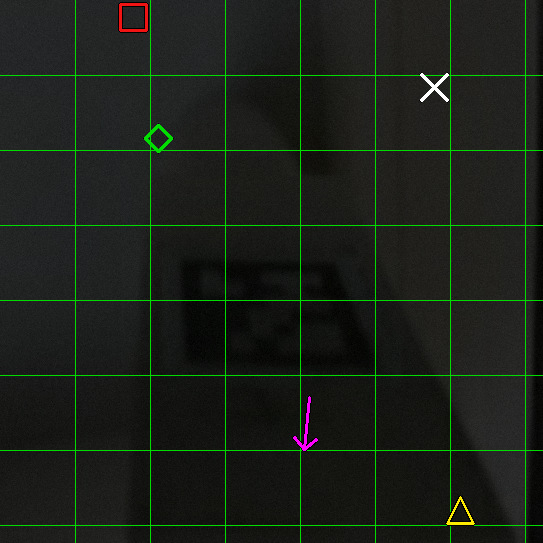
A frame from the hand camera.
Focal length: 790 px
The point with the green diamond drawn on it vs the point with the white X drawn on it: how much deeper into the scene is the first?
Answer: 0.021 m
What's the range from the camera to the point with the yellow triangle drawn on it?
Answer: 0.070 m
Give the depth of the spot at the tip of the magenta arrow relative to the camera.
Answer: 0.075 m
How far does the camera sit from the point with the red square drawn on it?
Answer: 0.146 m
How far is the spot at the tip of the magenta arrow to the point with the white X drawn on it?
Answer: 0.064 m
